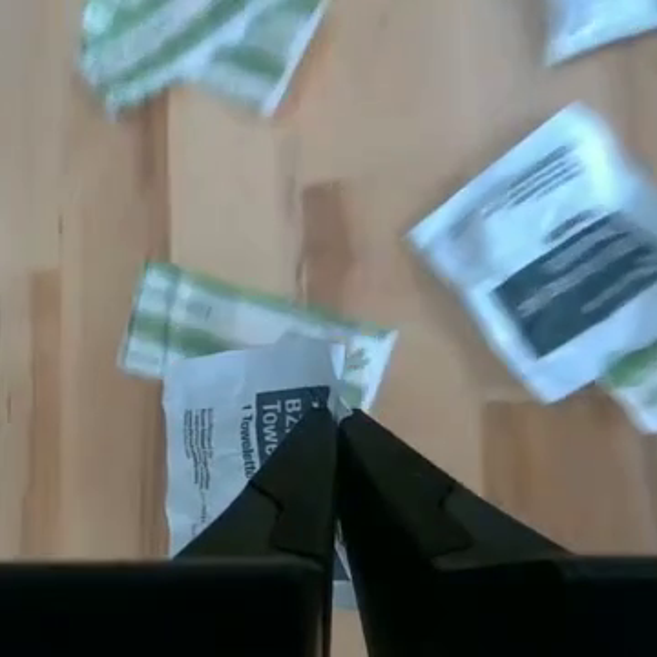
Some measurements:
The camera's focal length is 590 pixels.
The width across the white packet near column 579, row 263 works out to 5 cm.
Along the camera's viewing axis, the white packet near column 579, row 263 is 14 cm out.
